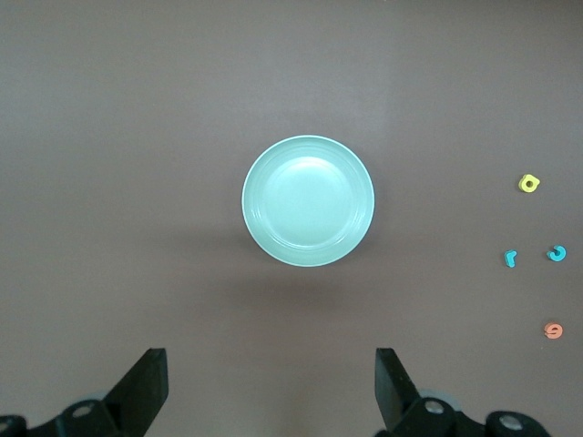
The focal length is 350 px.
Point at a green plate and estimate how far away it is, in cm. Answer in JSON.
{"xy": [308, 193], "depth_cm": 54.4}
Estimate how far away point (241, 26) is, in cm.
50.9
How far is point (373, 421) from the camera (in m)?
0.61
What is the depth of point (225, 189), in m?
0.55
